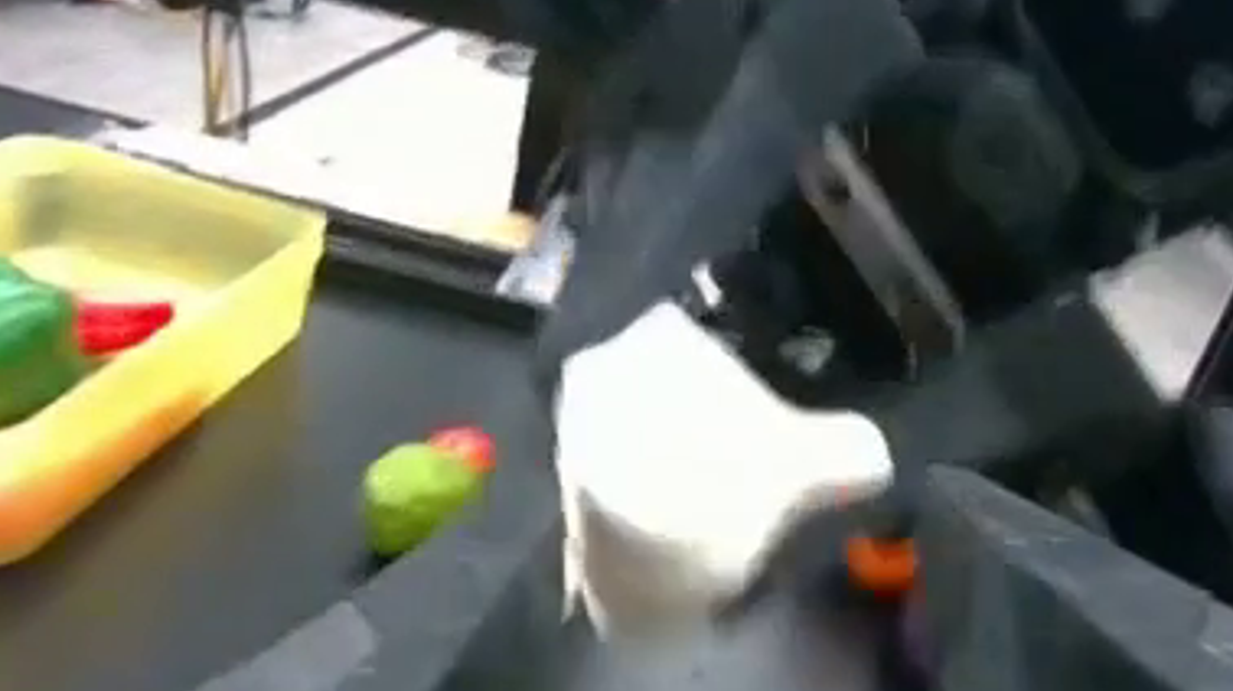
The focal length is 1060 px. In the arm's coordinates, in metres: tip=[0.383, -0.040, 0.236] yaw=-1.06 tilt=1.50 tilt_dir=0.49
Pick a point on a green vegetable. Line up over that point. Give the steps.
Green vegetable: at (425, 484)
Going straight down, the gripper lands at: (731, 552)
Error right in the picture ≈ -0.059 m
Error up in the picture ≈ 0.276 m
Picture right, in the arm's axes = (cos(yaw), sin(yaw)) = (cos(-1.06), sin(-1.06)) = (0.489, -0.872)
Picture up, in the arm's axes = (-sin(yaw), cos(yaw)) = (0.872, 0.489)
Move = error right × picture right + error up × picture up = -0.059 × (0.489, -0.872) + 0.276 × (0.872, 0.489) = (0.212, 0.186) m
New position = tip + move = (0.383, -0.040) + (0.212, 0.186) = (0.595, 0.146) m
Length of the move = √(0.212² + 0.186²) = 0.282 m
Lined up before moving (within 0.02 m)? 0.282 ≥ 0.02, so no
